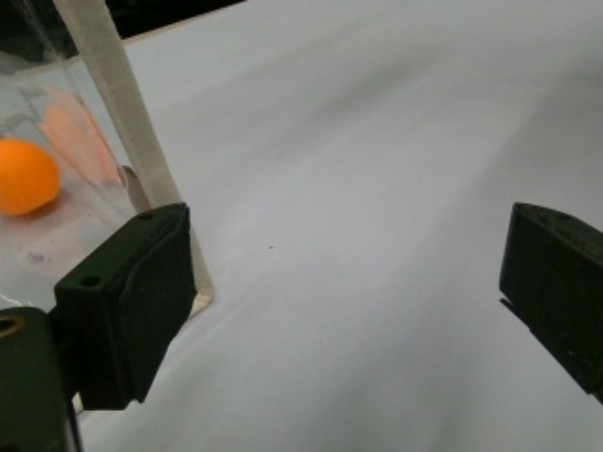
How far into the scene is the ball at pixel (12, 177), counting from the camera? Answer in inches. Answer in JSON.
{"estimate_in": 8.4}

How far into the scene is pixel (89, 91), counting from the camera? Answer in inches. Answer in JSON.
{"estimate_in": 5.0}

How far into the scene is pixel (534, 187), counting from the camera? Answer in inches. Answer in JSON.
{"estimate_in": 8.5}

How far into the scene is pixel (370, 356), counting from the camera? Answer in inches. Answer in JSON.
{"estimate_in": 5.9}

How far into the scene is pixel (240, 309), counting from the camera? Answer in inches. Answer in JSON.
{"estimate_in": 6.7}

How far into the scene is pixel (392, 424), counting from the camera? Answer in inches. Answer in JSON.
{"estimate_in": 5.1}

How far does the camera sit from pixel (579, 127)? Answer in inches. Answer in JSON.
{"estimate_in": 10.2}

